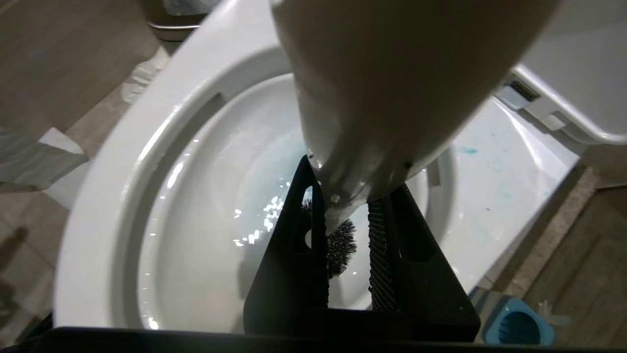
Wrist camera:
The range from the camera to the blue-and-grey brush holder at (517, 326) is 57.0 centimeters.
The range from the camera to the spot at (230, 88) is 35.6 centimeters.
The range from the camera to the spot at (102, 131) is 73.7 centimeters.
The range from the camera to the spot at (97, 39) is 62.3 centimeters.
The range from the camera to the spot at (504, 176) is 33.2 centimeters.
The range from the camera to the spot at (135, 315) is 31.8 centimeters.
